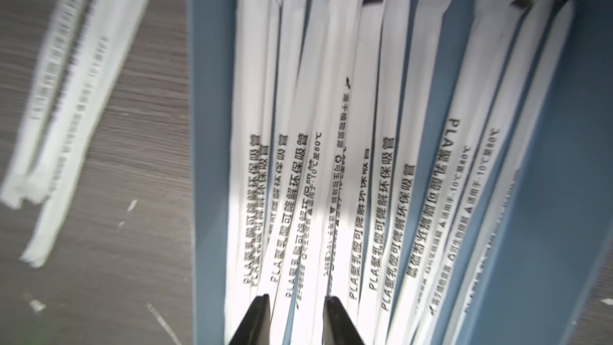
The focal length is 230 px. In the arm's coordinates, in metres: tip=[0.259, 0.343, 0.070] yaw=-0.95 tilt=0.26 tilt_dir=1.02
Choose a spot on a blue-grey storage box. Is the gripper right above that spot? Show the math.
Blue-grey storage box: at (580, 173)
Spot straight below the gripper: (313, 246)
Gap right in the image ≈ 0.127 m
Gap up in the image ≈ 0.047 m
Image right, in the arm's axes = (cos(yaw), sin(yaw)) = (cos(-0.95), sin(-0.95)) = (0.582, -0.813)
Image up, in the arm's axes = (-sin(yaw), cos(yaw)) = (0.813, 0.582)
Move = gap right × image right + gap up × image up = 0.127 × (0.582, -0.813) + 0.047 × (0.813, 0.582) = (0.112, -0.076) m
Target = tip + move = (0.259, 0.343) + (0.112, -0.076) = (0.371, 0.267) m
Distance to move = √(0.112² + (-0.076)²) = 0.135 m
Lined up (within 0.02 m)? 0.135 ≥ 0.02, so no
